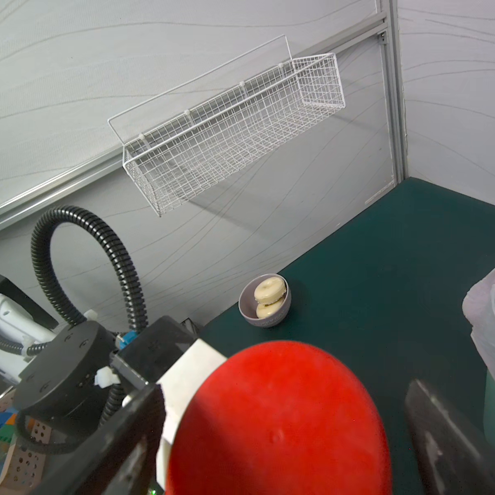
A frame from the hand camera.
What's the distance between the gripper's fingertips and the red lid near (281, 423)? About 12 millimeters.
